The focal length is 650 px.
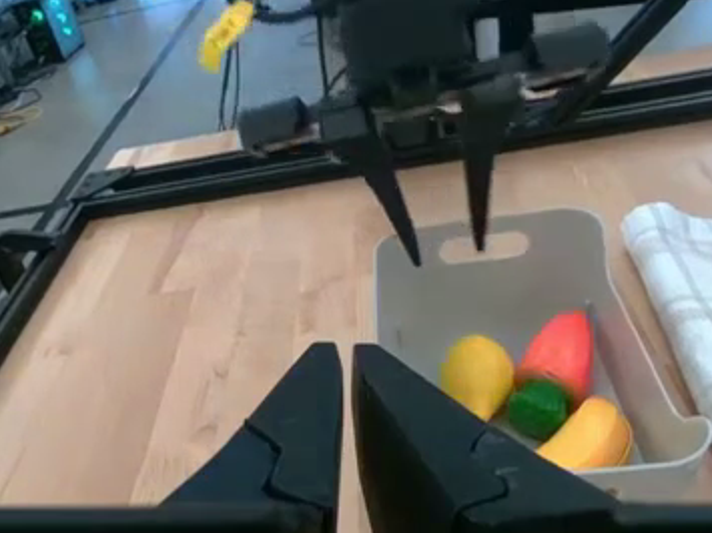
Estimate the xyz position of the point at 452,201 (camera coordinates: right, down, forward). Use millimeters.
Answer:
(86, -59, 603)

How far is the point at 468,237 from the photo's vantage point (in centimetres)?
44.1

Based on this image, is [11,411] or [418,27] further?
[11,411]

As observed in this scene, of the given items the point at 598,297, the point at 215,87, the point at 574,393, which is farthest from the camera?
the point at 215,87

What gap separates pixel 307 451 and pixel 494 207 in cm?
53.5

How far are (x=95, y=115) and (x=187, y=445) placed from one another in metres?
3.565

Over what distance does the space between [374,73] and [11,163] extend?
11.289ft

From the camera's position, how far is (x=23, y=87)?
13.924 feet

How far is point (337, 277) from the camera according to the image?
1.764ft

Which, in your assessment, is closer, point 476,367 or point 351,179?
point 476,367

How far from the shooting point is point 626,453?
0.348 m

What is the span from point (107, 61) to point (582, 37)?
462.9 cm

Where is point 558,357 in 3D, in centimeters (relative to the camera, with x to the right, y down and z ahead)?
(11.5, 5.3, 38.7)

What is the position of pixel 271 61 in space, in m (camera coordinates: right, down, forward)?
(-0.484, -1.165, 3.644)

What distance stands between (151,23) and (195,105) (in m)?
2.039

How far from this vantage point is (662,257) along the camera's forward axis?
446 mm

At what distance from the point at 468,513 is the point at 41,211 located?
3.009 meters

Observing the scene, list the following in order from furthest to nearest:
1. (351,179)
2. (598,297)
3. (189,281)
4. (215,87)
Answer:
(215,87) > (351,179) > (189,281) > (598,297)

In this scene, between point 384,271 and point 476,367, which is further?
point 384,271

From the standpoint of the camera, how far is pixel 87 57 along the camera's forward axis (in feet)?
14.926

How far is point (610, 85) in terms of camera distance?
27.19 inches

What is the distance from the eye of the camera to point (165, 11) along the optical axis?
5.099 metres

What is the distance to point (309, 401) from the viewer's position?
0.268 ft
